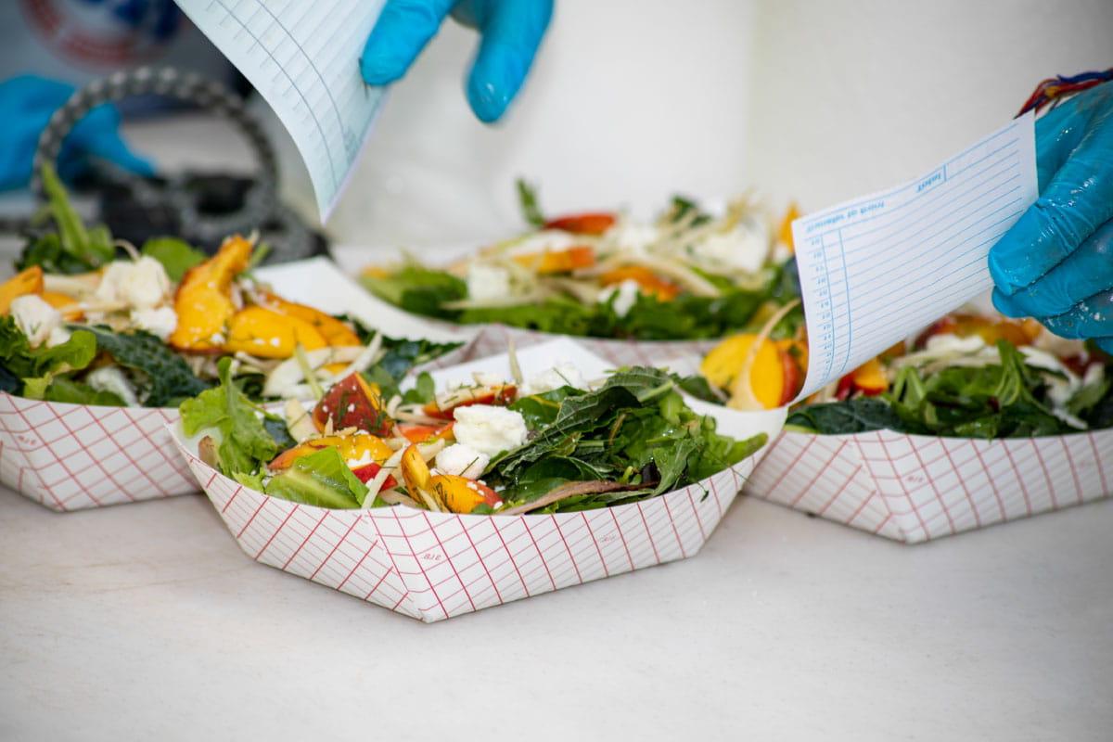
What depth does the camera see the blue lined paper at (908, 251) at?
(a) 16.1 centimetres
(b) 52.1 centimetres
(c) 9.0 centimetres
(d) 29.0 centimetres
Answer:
b
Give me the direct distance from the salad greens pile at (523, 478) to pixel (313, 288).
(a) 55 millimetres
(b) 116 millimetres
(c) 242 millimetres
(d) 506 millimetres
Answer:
c
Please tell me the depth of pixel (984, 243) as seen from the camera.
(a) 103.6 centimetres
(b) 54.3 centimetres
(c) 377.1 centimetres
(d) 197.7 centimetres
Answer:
b
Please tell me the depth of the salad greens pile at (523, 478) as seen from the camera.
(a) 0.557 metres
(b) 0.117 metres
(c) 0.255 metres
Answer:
a
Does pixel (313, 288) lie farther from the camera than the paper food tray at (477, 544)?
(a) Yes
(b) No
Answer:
a
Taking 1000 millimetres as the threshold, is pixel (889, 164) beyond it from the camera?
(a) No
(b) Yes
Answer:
a
